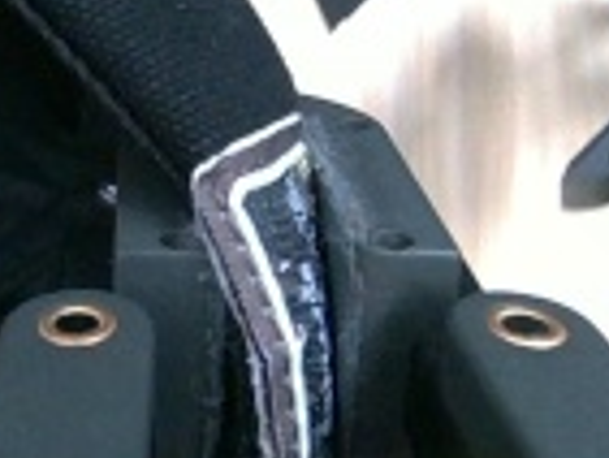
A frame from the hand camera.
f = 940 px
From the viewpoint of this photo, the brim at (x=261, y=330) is 8.4 cm away.
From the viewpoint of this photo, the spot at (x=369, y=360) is 8.6 cm away.
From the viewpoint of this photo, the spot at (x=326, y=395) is 8.7 cm away.
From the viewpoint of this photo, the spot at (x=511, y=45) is 37.2 cm away.
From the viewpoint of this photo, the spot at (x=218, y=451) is 8.8 cm away.
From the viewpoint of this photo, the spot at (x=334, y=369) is 8.8 cm away.
